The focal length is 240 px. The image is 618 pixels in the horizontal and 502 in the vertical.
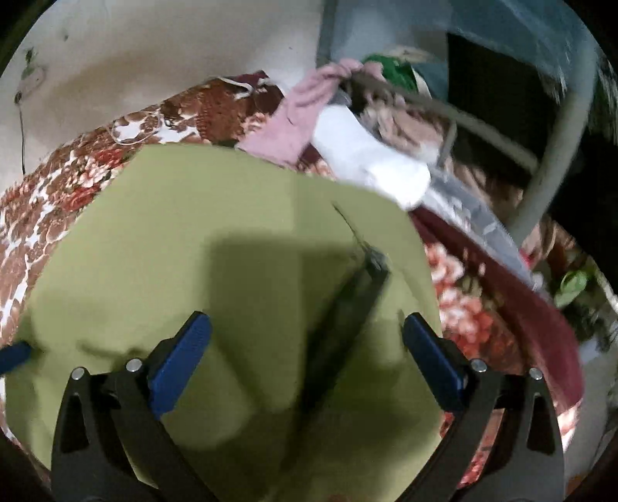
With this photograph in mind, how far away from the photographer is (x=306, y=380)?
9.8cm

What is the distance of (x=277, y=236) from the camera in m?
0.13

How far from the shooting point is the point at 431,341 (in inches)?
3.26

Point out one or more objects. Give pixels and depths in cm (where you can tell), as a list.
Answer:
- garment (192, 239): 12.1 cm
- dark zipper strip (347, 304): 12.5 cm
- dark red blanket (521, 301)

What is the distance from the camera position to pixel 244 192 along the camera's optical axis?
142mm

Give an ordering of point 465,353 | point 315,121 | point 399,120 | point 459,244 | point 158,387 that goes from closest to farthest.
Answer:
point 158,387 < point 465,353 < point 459,244 < point 399,120 < point 315,121

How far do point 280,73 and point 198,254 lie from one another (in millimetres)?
908

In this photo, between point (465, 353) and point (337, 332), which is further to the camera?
point (465, 353)

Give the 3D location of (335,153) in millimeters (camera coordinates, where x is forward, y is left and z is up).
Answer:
(442, -51, 195)

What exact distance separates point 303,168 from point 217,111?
1.357 ft

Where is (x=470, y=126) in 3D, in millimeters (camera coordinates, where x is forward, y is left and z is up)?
(318, -298, 233)

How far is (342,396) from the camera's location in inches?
3.74

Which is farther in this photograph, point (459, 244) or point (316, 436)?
point (459, 244)

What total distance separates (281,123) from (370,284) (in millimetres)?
571

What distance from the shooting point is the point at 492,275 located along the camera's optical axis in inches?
9.09

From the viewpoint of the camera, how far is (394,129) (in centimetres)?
45.7

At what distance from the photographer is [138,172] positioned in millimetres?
157

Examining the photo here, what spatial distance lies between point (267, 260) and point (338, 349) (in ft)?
0.19
